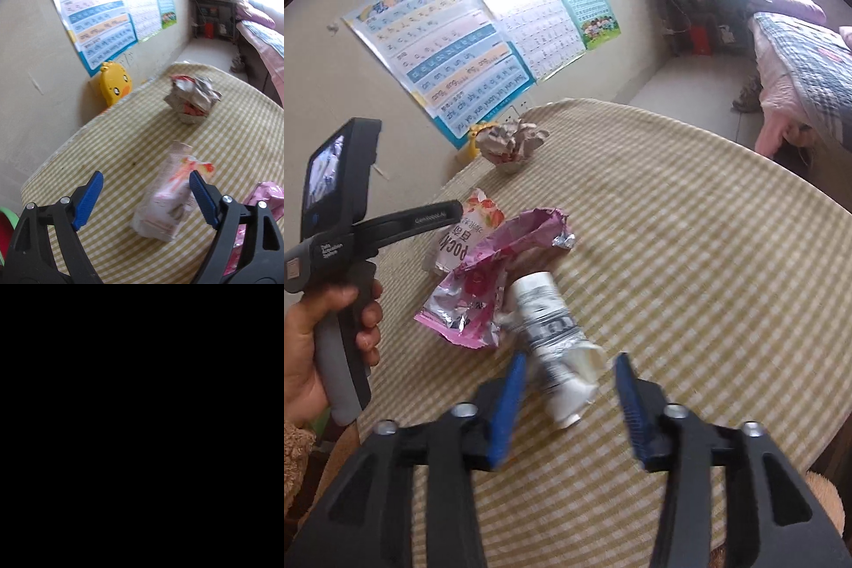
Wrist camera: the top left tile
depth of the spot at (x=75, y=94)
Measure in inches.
about 17.5 in

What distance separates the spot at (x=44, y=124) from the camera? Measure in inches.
about 14.5 in

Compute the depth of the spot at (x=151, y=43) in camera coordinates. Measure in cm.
about 72.7 cm

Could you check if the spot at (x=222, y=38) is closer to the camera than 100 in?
yes

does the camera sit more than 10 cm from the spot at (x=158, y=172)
yes

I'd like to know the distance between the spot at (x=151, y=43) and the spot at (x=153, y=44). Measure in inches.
about 1.4 in

